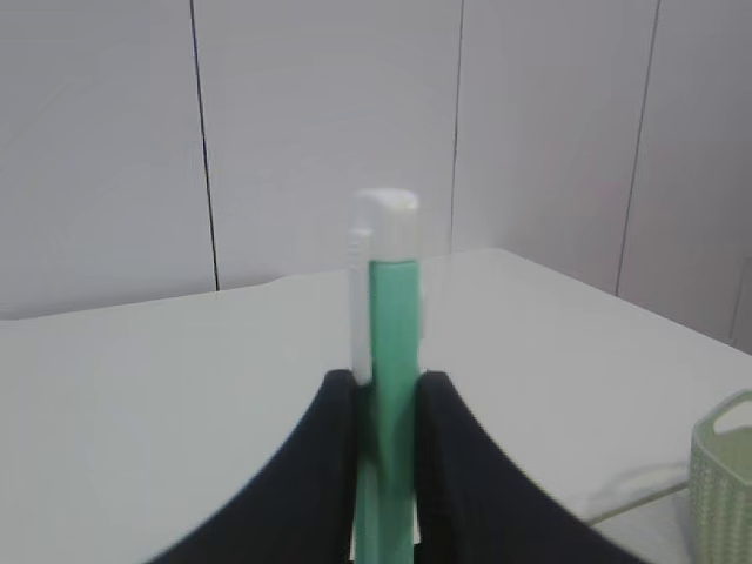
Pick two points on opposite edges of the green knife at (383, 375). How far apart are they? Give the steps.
True span ≈ 1.3 cm
Endpoints: (354, 375), (417, 376)
Apparent span = √((417 − 354)² + (376 − 375)²) = 63 px
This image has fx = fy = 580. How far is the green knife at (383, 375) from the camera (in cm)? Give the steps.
Distance = focal length × true span / apparent span = 580 × 1.3 / 63 = 12.0 cm
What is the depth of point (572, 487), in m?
0.434
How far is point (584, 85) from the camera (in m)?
1.016
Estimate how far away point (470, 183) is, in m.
0.983
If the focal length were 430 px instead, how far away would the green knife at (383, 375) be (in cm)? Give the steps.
Distance = focal length × true span / apparent span = 430 × 1.3 / 63 = 8.9 cm
